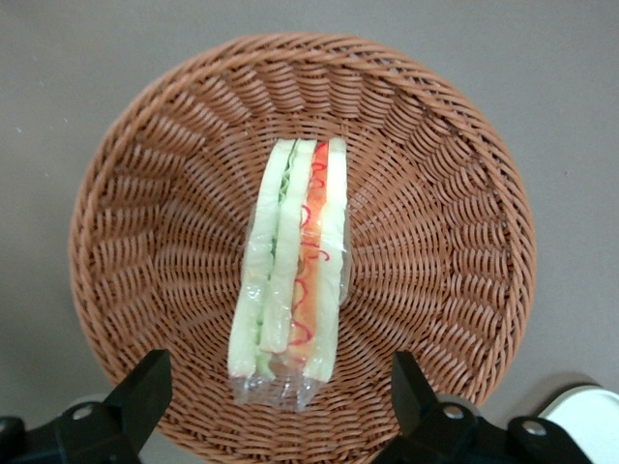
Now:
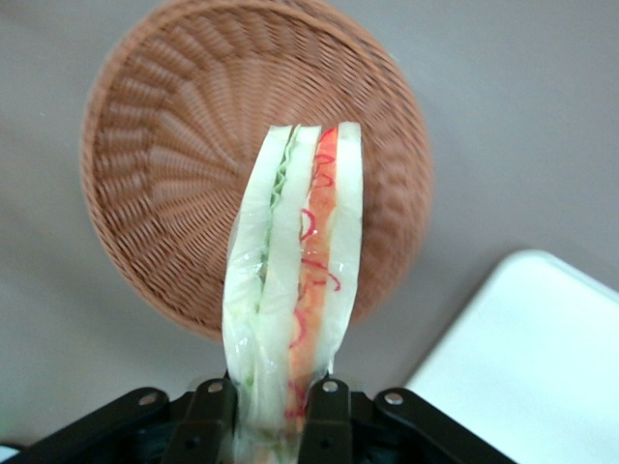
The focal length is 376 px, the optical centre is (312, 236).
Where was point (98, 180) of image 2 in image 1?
[94, 240]
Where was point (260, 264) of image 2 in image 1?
moved
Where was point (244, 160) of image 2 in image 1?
hidden
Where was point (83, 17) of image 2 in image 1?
[108, 24]
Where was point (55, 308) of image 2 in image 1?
out of view
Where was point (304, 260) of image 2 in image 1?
moved
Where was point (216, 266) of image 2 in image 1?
[225, 358]
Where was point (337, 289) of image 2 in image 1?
moved
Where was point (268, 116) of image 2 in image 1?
hidden
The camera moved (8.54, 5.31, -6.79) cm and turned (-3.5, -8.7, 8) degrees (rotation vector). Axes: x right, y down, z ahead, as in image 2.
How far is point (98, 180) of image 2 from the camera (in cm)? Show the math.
Same point in image 1: (94, 240)
Lens distortion: small
With the camera's turn undone = (94, 240) rotated by (3.5, 8.7, -8) degrees = (166, 242)
Shift in x = 166 - 98 = 68 px
Pixels from centre = 166 - 312 = -146 px
Depth = (focal length × move right - pixels from centre × move ahead) / shift = (376 × 8.54 - (-146) × (-6.79)) / 68 = (3211.04 - 991.34) / 68 = 2219.7 / 68 = 32.6 cm
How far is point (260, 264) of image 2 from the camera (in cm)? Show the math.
Same point in image 1: it moved, so can't triangulate
Depth by eye ≈ 13.7 cm
